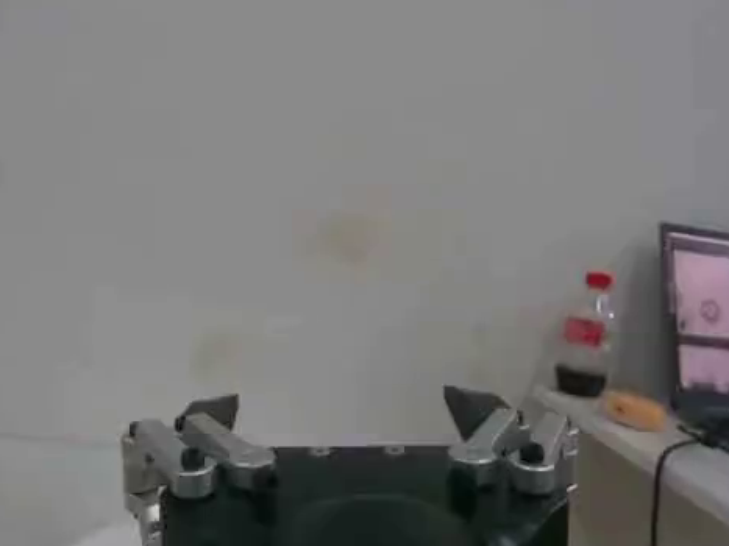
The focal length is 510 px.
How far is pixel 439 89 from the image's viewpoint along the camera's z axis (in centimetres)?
69.1

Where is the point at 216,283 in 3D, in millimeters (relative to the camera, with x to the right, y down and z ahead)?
(-198, 14, 665)

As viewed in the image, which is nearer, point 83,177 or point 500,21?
point 83,177

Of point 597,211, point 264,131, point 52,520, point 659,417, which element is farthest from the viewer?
point 597,211

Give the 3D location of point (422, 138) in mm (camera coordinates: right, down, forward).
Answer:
(76, -181, 694)

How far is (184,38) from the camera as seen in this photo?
63.1cm

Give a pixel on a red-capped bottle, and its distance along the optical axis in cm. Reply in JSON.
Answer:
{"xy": [581, 334], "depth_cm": 69.4}

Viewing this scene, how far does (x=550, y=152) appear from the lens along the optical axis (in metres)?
0.728

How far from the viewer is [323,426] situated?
0.707 m

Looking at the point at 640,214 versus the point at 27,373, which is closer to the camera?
the point at 27,373

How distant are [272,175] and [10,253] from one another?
1.174ft

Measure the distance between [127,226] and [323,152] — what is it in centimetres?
27.6

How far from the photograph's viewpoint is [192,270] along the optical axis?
0.658m

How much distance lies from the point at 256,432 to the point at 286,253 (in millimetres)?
251

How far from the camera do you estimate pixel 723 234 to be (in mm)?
772

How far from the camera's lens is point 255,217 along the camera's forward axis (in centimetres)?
66.6

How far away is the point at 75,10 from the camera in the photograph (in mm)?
609

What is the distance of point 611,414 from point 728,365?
23.6cm
